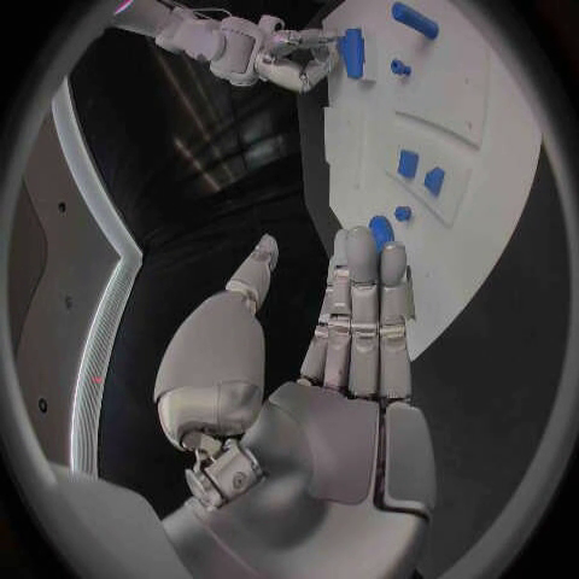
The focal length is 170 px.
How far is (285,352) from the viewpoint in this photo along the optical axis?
688 millimetres

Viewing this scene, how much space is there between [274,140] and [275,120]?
118 millimetres

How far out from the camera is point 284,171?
1.010 m

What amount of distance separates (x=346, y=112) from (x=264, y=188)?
3.253ft

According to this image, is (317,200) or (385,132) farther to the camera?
(317,200)

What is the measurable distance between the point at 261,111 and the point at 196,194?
70.7cm

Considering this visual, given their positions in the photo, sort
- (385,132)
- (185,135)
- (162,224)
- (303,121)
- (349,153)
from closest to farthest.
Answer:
(385,132) → (349,153) → (303,121) → (185,135) → (162,224)

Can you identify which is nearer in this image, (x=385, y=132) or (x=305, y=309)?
(x=385, y=132)

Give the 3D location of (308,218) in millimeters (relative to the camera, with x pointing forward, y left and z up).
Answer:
(967, -114, 353)

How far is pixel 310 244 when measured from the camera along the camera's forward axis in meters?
0.888

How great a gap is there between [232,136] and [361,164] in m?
0.967

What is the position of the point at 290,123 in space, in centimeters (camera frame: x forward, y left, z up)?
(75.3, -0.3, 76.8)

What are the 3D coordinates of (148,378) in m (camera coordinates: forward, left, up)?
(0.759, 0.892, -0.448)

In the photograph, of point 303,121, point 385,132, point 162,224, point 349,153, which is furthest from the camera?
point 162,224

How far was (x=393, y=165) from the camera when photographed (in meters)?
0.159

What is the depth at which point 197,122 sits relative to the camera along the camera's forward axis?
2.253ft

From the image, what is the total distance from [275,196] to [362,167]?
96.5cm

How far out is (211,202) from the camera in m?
1.120

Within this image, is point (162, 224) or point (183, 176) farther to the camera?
point (162, 224)

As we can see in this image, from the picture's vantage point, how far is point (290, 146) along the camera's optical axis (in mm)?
887

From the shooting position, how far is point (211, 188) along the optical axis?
41.22 inches

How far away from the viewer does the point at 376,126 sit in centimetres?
16.0
